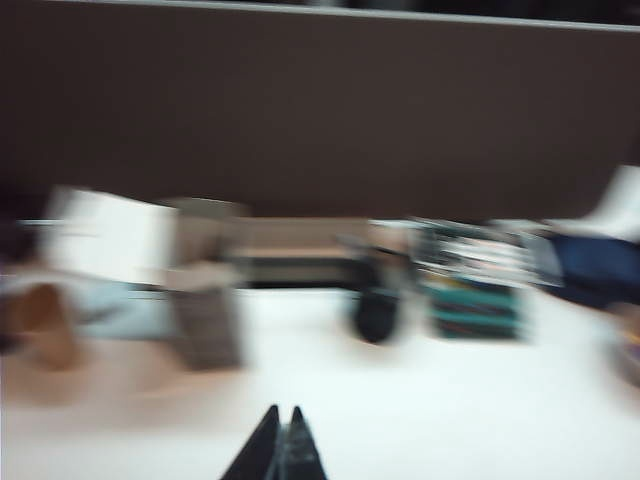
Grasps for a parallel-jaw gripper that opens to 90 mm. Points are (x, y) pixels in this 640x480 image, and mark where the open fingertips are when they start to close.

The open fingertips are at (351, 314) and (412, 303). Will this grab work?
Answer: No

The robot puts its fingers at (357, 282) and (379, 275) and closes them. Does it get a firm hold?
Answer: No

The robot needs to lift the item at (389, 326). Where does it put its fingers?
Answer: [[348, 291], [393, 273]]

